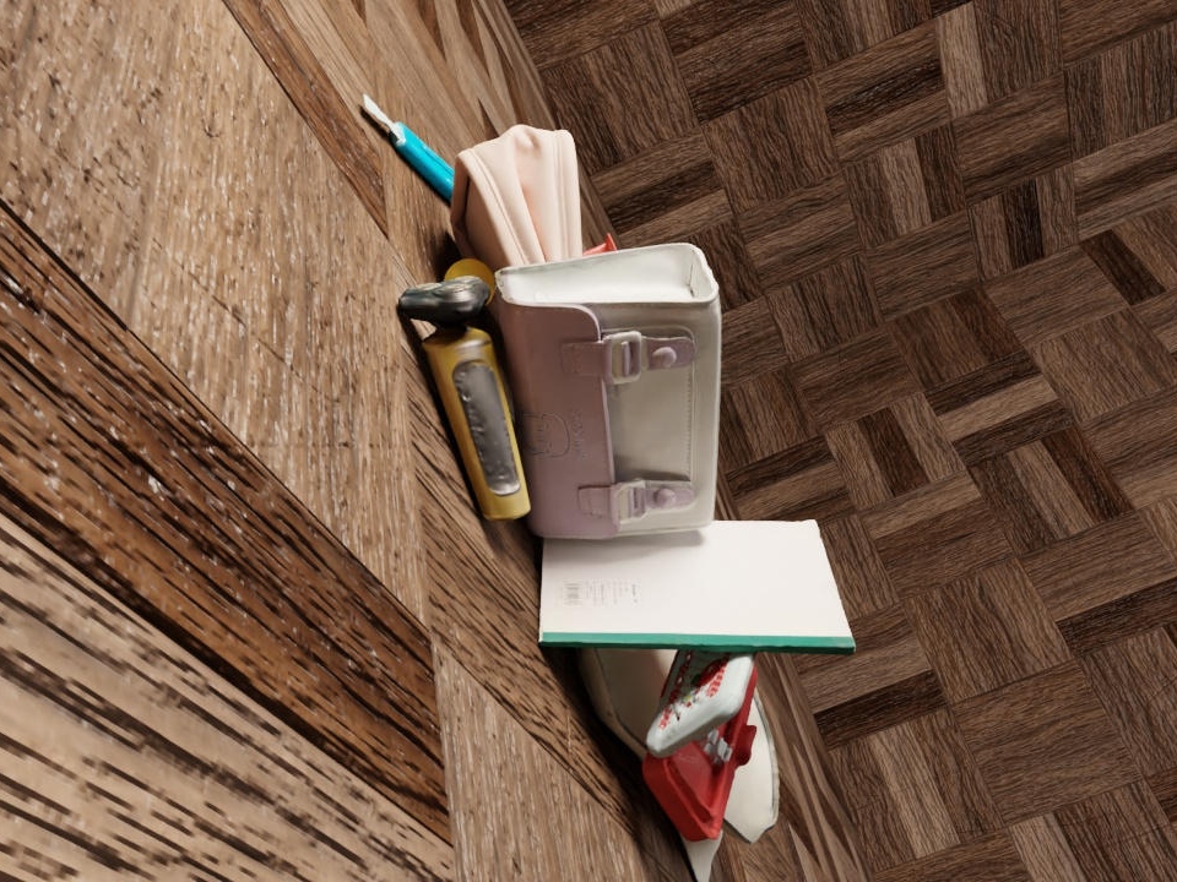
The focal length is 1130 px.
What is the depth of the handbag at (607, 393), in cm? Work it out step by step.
Edges: (609, 251), (609, 538)
Actual size across the line of sight ~ 20.0 cm
Size in the image = 538 - 251 = 287 px
Depth = focal length * actual size / size in the image = 1130 * 20.0 / 287 = 78.7 cm
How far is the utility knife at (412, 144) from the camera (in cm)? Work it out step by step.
Edges: (362, 98), (453, 189)
Actual size across the line of sight ~ 10.9 cm
Size in the image = sqrt((453 - 362)**2 + (189 - 98)**2) = 129 px
Depth = focal length * actual size / size in the image = 1130 * 10.9 / 129 = 95.5 cm
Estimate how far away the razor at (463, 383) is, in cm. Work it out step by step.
Edges: (446, 278), (489, 520)
Actual size across the line of sight ~ 15.9 cm
Size in the image = sqrt((489 - 446)**2 + (520 - 278)**2) = 246 px
Depth = focal length * actual size / size in the image = 1130 * 15.9 / 246 = 73.0 cm
